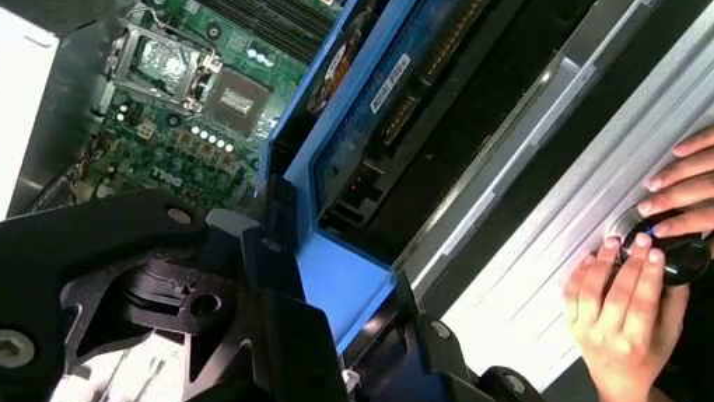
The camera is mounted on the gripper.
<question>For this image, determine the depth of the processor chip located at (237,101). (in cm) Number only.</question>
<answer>42.5</answer>
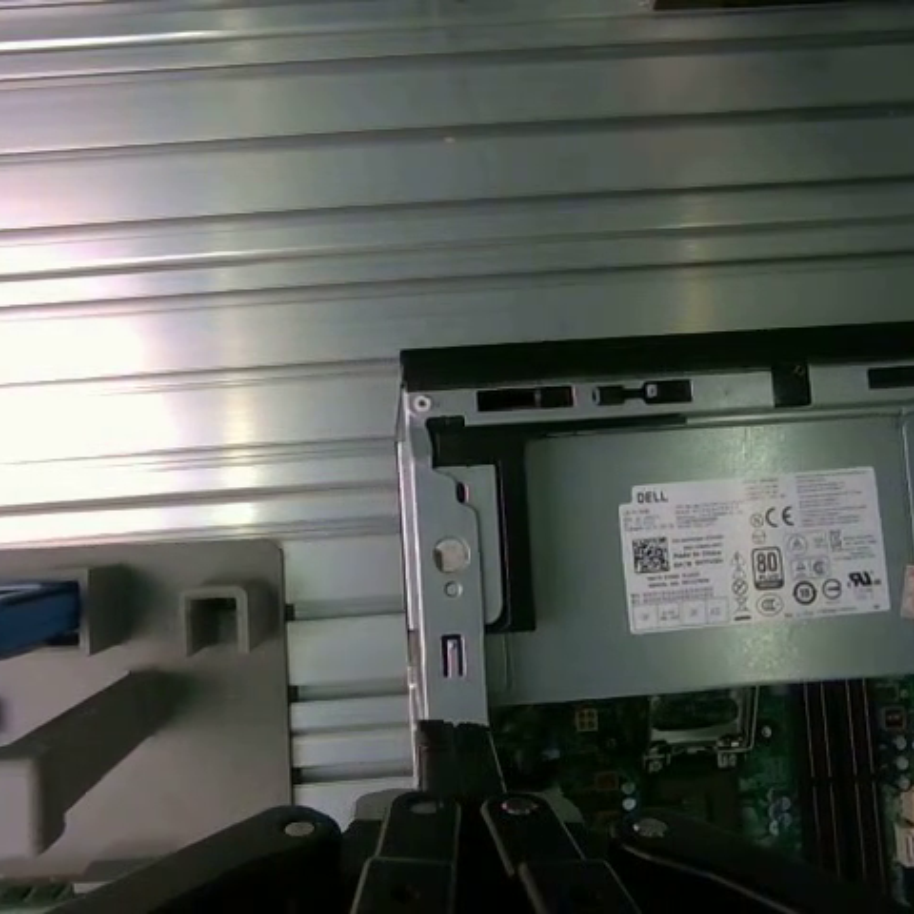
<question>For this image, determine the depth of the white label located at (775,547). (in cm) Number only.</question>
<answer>21.8</answer>
